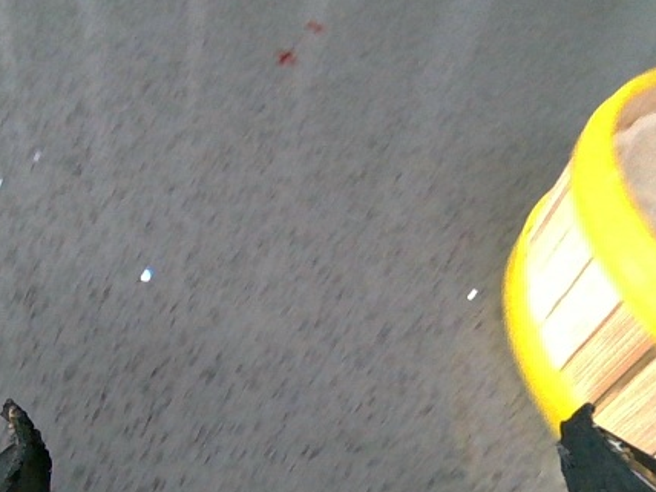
so is the yellow-rimmed wooden steamer basket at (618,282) left of the tool tip or what
[a] No [b] Yes
a
How far is the yellow-rimmed wooden steamer basket in front of your fingers, counting only the direction they point?
[a] 4.5 centimeters [b] 2.7 centimeters [c] 7.5 centimeters
c
